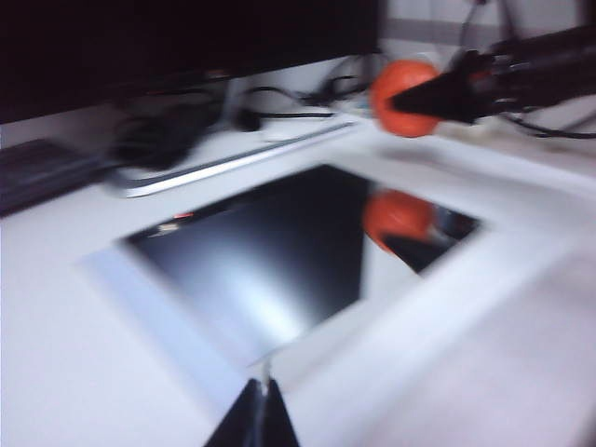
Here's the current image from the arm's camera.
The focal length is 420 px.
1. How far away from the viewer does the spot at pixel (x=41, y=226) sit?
It's 35.8 cm away.
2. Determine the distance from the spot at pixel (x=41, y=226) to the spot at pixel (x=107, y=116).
Roughly 20.1 cm in a straight line.
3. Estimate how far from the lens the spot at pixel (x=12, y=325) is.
Approximately 25.6 cm.
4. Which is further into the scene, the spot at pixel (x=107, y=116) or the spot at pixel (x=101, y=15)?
The spot at pixel (x=107, y=116).
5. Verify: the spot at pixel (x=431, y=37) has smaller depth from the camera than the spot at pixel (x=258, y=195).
no
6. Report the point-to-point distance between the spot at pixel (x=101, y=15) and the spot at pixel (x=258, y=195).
About 20.3 cm.
